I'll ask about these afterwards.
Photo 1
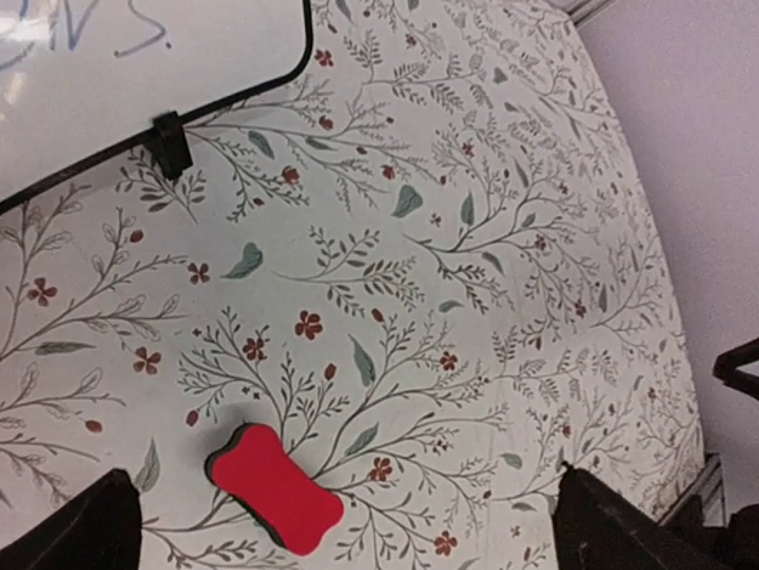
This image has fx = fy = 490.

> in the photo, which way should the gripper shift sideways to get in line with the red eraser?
left
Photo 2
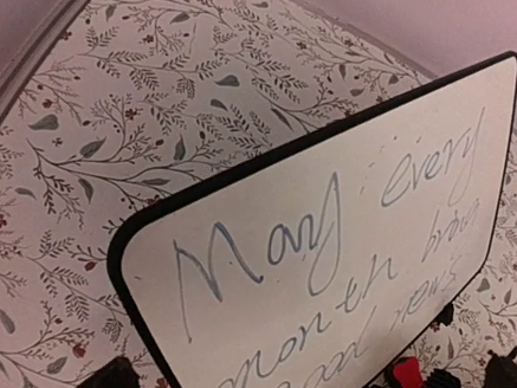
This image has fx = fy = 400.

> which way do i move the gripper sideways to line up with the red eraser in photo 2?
right
